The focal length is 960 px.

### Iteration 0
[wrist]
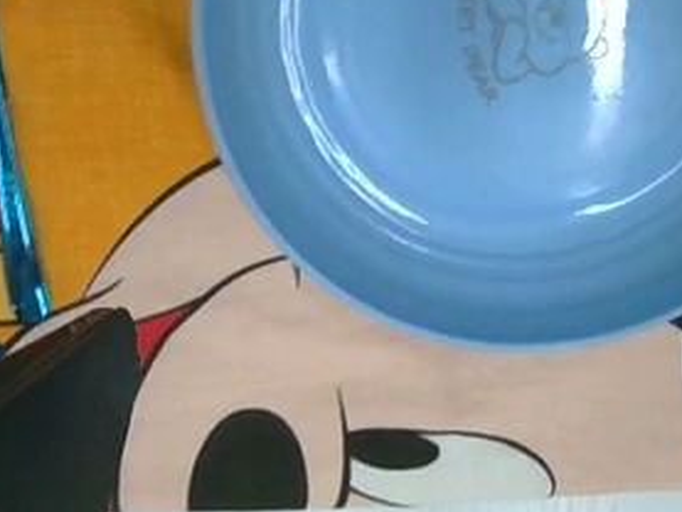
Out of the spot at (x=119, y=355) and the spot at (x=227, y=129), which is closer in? the spot at (x=119, y=355)
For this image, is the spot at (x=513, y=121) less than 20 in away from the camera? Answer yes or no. yes
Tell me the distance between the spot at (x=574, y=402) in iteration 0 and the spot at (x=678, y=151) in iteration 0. 3.7 in

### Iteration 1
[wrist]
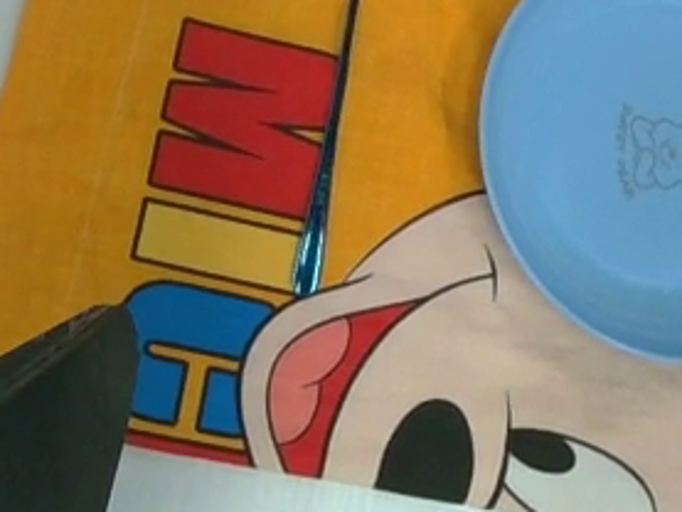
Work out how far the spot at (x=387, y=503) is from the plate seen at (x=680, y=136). 8.5 in
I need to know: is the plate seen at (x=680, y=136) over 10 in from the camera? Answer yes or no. yes
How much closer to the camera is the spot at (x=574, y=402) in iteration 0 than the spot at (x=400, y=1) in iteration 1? 3.9 in
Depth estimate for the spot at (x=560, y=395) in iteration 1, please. 16.8 in
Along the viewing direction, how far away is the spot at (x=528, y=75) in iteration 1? 16.8 in
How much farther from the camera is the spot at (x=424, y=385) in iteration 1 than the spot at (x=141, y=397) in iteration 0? 3.8 in
